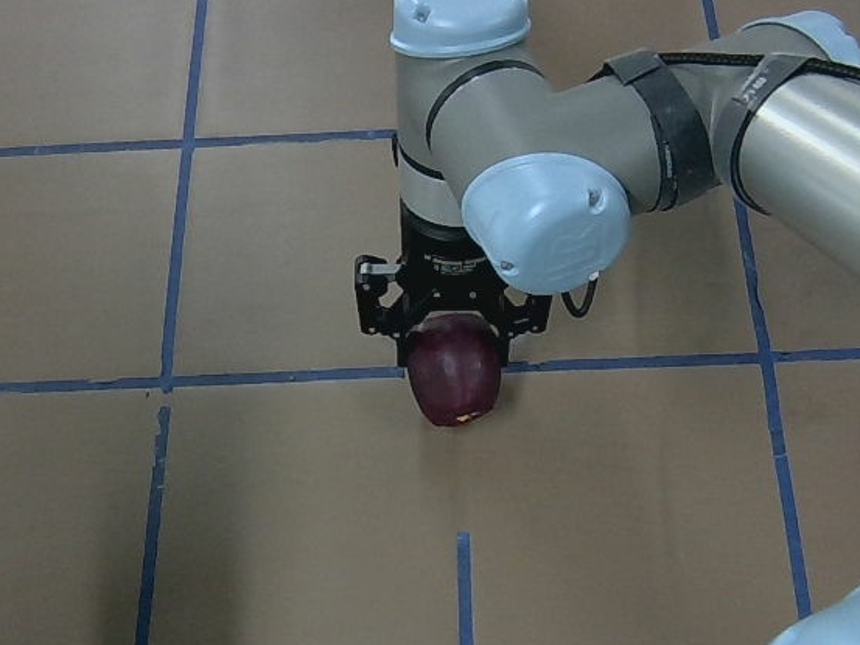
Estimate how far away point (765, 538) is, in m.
0.815
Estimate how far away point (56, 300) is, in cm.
93.8
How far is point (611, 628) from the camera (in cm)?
79.4
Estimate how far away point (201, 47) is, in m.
1.040
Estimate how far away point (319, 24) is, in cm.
104.3
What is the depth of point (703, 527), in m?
0.823
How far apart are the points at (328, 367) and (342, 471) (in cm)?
9.3
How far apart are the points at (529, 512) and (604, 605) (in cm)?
8.9
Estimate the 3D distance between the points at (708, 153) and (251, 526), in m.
0.460
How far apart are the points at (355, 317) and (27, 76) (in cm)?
42.2
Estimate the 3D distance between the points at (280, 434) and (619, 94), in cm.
42.8
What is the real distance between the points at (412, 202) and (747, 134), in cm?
23.3
